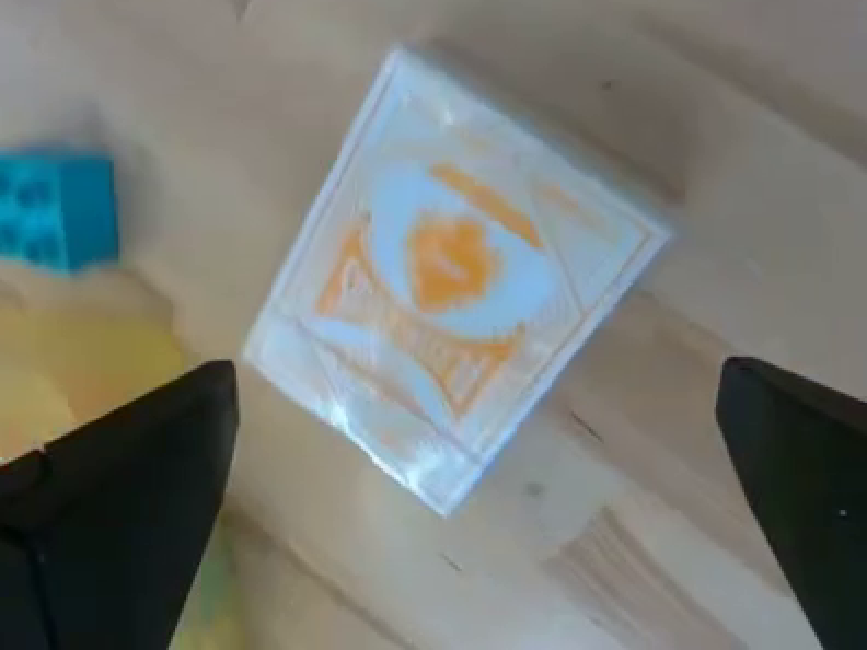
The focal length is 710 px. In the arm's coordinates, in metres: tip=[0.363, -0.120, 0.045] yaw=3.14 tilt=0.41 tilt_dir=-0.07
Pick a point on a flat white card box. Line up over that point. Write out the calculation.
Flat white card box: at (456, 279)
Where the gripper would land: (549, 294)
Gap right in the image ≈ -0.020 m
Gap up in the image ≈ 0.001 m
Image right, in the arm's axes = (cos(yaw), sin(yaw)) = (cos(3.14), sin(3.14)) = (-1.000, 0.002)
Image up, in the arm's axes = (-sin(yaw), cos(yaw)) = (-0.002, -1.000)
Move = gap right × image right + gap up × image up = -0.020 × (-1.000, 0.002) + 0.001 × (-0.002, -1.000) = (0.020, -0.001) m
New position = tip + move = (0.363, -0.120) + (0.020, -0.001) = (0.383, -0.121) m
Distance to move = √(0.020² + (-0.001)²) = 0.02002 m
Lined up already (within 0.02 m)? 0.02002 ≥ 0.02, so no
